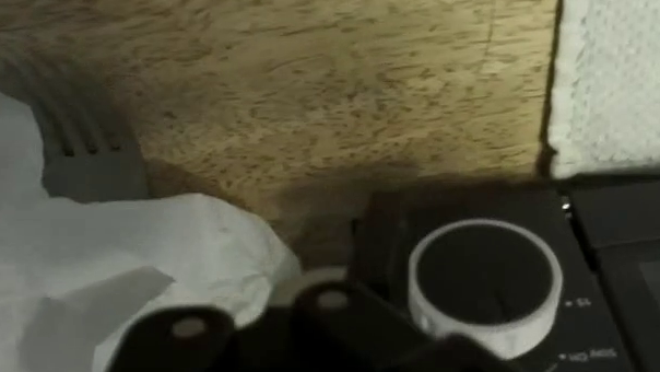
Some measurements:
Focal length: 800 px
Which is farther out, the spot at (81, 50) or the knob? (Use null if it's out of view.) Looking at the spot at (81, 50) and the knob, the one further back is the spot at (81, 50).
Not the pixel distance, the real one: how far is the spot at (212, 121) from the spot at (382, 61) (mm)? The spot at (212, 121) and the spot at (382, 61) sit about 58 mm from each other.
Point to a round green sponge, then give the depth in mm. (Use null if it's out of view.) null
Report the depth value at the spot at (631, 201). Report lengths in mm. The distance between the lens and the spot at (631, 201) is 257 mm.
